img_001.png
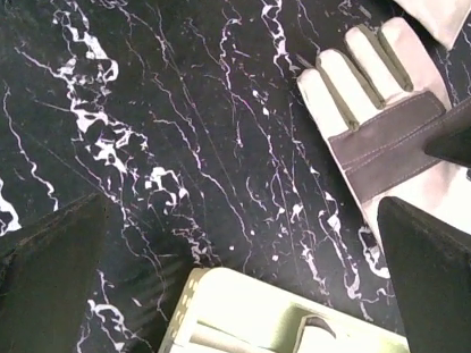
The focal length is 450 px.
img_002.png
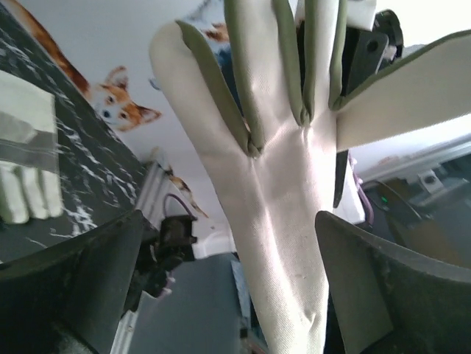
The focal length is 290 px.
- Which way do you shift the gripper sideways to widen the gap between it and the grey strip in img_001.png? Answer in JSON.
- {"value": "left"}
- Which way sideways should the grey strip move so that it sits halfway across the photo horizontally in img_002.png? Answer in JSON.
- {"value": "right"}
